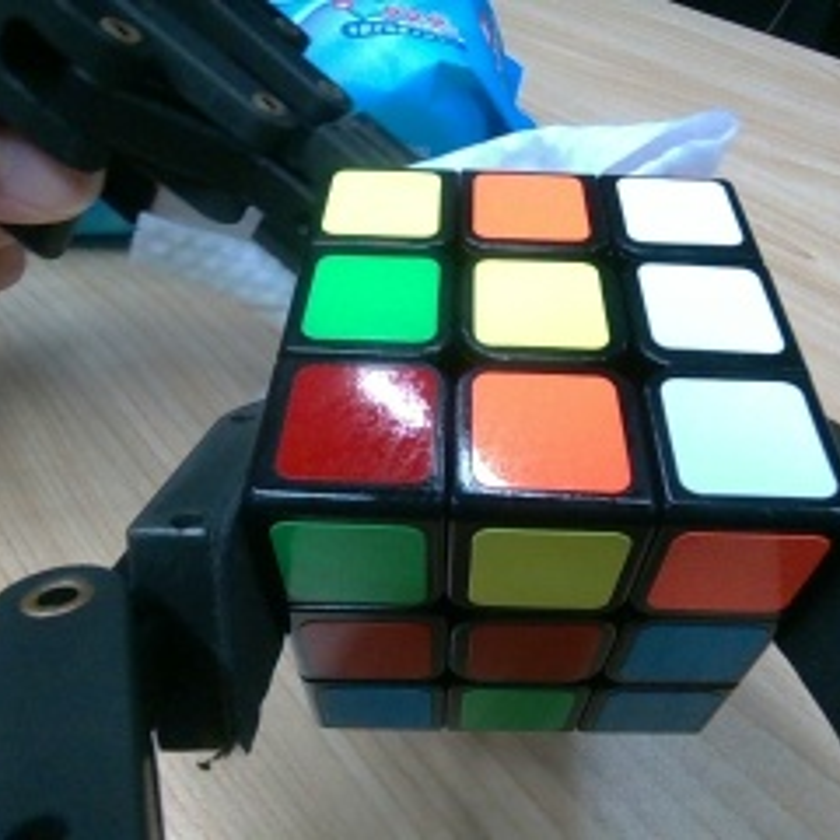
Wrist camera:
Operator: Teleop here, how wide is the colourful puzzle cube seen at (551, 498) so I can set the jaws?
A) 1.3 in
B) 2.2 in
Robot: B
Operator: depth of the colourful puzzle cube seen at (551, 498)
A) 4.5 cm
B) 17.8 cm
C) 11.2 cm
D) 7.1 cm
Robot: D
